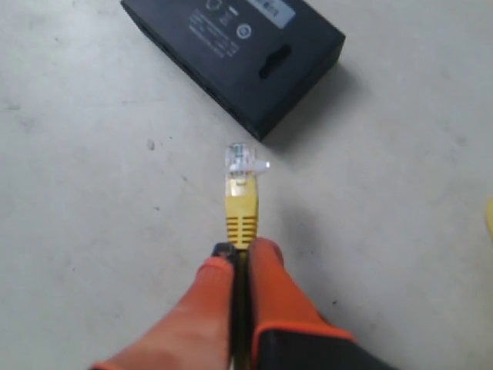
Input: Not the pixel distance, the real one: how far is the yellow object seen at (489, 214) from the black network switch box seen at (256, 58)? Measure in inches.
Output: Roughly 5 inches.
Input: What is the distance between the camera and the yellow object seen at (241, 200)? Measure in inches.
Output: Roughly 5 inches.
